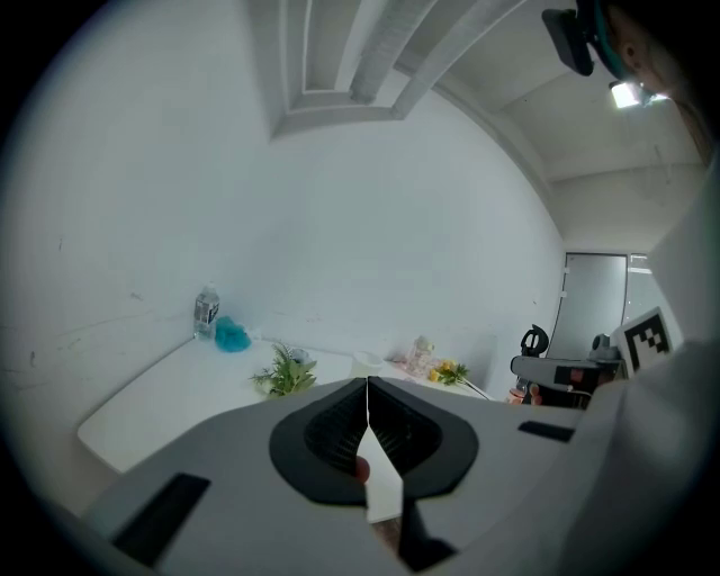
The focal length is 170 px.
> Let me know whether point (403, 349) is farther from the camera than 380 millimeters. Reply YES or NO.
YES
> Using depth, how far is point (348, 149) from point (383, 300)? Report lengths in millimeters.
Going straight from point (348, 149) to point (383, 300) covers 708 millimeters.
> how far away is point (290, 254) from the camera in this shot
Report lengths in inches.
Point (290, 254) lies at roughly 24.6 inches from the camera.
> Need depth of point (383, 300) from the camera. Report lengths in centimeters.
From the lens, point (383, 300) is about 75.7 centimeters away.
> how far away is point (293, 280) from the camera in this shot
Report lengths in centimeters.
The camera sees point (293, 280) at a depth of 63.9 centimeters.
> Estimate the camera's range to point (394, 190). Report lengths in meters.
Seen from the camera, point (394, 190) lies at a depth of 0.708 meters.
